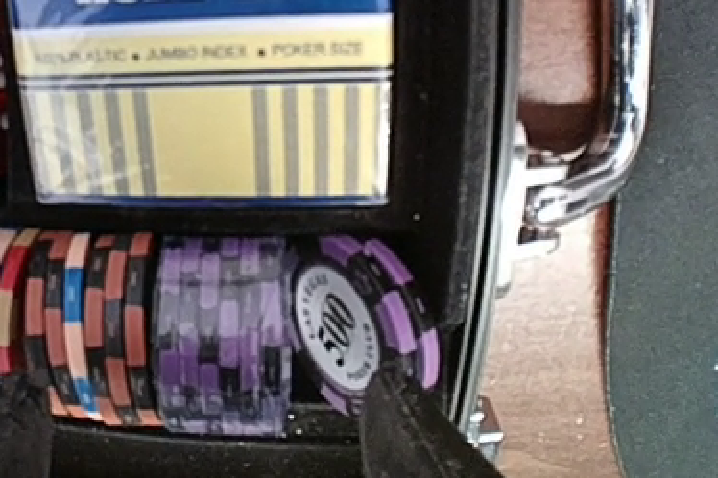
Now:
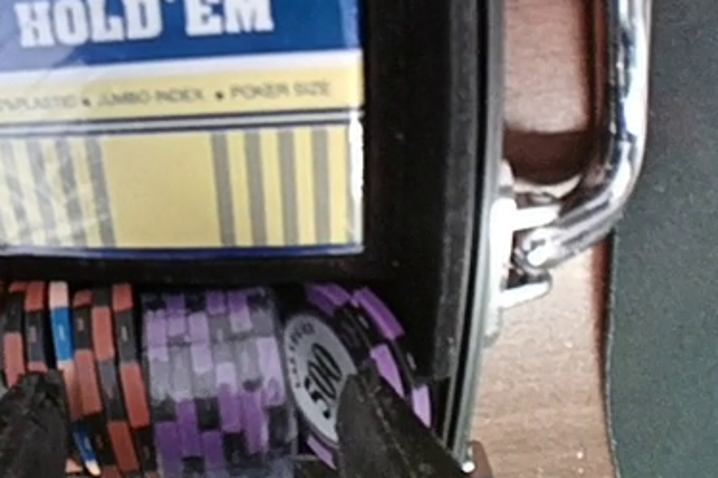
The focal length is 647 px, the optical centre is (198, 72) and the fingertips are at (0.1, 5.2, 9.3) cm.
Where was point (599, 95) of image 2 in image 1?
[605, 71]
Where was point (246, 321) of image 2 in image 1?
[255, 265]
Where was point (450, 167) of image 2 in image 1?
[468, 122]
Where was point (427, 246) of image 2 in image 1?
[445, 199]
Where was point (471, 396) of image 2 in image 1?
[483, 345]
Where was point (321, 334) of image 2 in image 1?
[335, 284]
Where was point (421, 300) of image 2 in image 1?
[439, 248]
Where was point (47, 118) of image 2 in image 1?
[97, 71]
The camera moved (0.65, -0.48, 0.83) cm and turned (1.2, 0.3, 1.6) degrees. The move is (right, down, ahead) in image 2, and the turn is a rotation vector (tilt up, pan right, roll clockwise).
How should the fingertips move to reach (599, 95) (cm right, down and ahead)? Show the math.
In image 1: (605, 71)
Lens distortion: too large to triangulate
Depth by eye ~ 10.9 cm
Right of the camera ~ 7.8 cm
Down from the camera ~ 0.4 cm
Offset = (right, down, depth) - fingertips = (7.8, 0.4, 10.9) - (0.1, 5.2, 9.3) = (7.7, -4.8, 1.6) cm
Between the fingers? no
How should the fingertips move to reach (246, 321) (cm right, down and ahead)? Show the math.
In image 1: (255, 265)
Lens distortion: too large to triangulate
Depth by eye ~ 9.8 cm
Right of the camera ~ 0.8 cm
Down from the camera ~ 4.0 cm
Offset = (right, down, depth) - fingertips = (0.8, 4.0, 9.8) - (0.1, 5.2, 9.3) = (0.7, -1.2, 0.5) cm
Between the fingers? maybe
